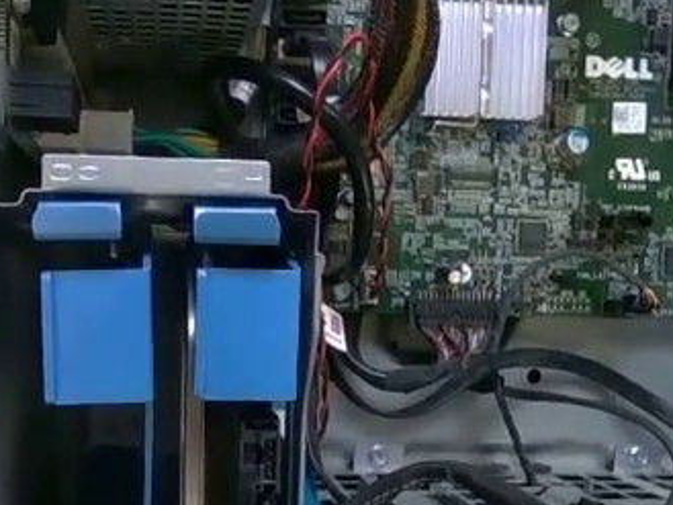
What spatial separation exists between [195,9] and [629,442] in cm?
23.2

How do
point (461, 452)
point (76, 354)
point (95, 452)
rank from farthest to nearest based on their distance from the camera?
1. point (461, 452)
2. point (95, 452)
3. point (76, 354)

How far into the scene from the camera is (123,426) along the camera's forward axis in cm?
29.4

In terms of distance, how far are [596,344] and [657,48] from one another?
0.112 metres

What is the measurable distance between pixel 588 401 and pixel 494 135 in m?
0.109

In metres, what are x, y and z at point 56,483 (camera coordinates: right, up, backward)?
(-0.101, -0.083, -0.275)

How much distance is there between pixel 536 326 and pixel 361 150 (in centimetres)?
13.0

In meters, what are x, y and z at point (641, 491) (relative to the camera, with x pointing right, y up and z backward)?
(0.106, -0.084, -0.294)

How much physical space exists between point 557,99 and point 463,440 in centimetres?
13.1

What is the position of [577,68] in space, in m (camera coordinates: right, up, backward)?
(0.086, 0.066, -0.322)

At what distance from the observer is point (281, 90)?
225 millimetres

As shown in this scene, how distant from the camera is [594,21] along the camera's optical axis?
1.064 feet

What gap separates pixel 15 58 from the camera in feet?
0.552

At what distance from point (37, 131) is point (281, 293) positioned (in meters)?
0.069

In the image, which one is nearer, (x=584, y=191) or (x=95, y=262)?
(x=95, y=262)

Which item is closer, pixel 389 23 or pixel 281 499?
pixel 281 499

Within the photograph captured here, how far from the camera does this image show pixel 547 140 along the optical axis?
0.319 metres

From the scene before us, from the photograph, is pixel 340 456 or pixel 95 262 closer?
pixel 95 262

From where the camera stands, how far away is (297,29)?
0.290m

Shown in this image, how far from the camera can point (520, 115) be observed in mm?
311

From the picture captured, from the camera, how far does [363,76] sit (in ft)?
0.806

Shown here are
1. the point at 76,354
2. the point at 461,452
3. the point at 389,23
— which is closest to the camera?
the point at 76,354

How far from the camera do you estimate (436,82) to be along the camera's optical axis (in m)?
0.305
